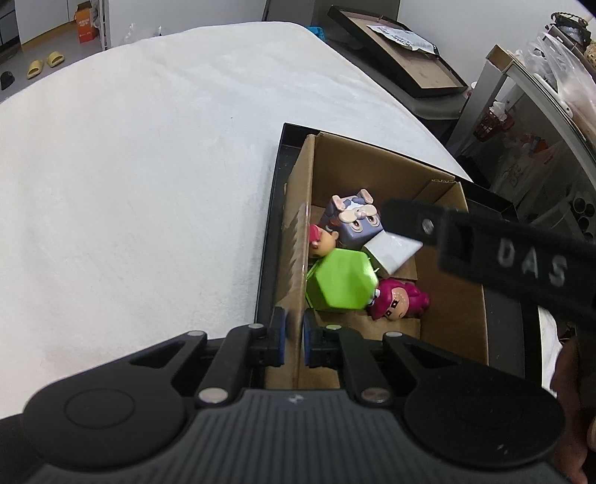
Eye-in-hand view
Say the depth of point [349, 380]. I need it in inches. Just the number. 2.7
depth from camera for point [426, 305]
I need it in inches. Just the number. 9.2
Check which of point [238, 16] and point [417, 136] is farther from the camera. point [238, 16]
